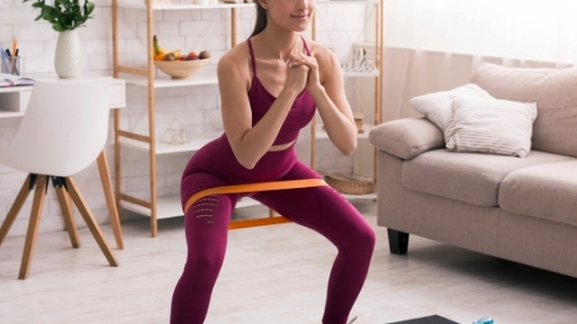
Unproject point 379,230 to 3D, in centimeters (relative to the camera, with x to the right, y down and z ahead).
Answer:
(44, 33, 518)

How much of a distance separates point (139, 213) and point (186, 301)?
2.62 meters

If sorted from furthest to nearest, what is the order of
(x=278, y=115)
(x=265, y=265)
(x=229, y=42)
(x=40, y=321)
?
(x=229, y=42) → (x=265, y=265) → (x=40, y=321) → (x=278, y=115)

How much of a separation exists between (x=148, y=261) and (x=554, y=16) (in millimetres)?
2160

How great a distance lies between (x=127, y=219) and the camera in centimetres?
544

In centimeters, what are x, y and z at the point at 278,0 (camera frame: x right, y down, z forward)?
(-3, -44, 296)

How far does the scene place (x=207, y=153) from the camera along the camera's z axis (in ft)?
10.2

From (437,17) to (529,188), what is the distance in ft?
6.04

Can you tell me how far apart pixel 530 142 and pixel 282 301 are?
4.37ft

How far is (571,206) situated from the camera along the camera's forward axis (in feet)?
12.6

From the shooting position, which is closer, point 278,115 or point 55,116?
point 278,115

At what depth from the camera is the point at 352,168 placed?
6280 millimetres

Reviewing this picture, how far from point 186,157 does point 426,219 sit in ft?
5.18

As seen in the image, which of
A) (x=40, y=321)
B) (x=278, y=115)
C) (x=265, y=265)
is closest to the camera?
(x=278, y=115)

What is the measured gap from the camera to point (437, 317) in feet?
12.5

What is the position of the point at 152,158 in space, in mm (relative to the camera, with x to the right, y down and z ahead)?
(-640, -16, 5071)

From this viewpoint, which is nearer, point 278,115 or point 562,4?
point 278,115

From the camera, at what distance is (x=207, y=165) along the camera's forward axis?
3.09 m

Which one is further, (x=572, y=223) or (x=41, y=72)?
(x=41, y=72)

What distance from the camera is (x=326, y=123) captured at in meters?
3.04

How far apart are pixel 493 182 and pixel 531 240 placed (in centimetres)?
27

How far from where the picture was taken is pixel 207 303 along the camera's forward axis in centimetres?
290

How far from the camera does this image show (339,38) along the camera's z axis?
602 cm
